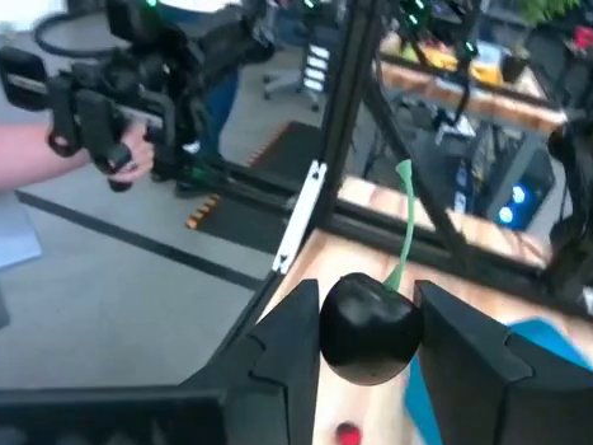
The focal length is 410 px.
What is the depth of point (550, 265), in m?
0.57
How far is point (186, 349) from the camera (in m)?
1.36
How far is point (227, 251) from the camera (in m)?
1.79
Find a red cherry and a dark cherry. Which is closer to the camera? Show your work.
Red cherry: pixel (348, 432), depth: about 35.7 cm
Dark cherry: pixel (371, 319), depth: about 9.2 cm
Compare the depths: 9.2 < 35.7
Closer: dark cherry
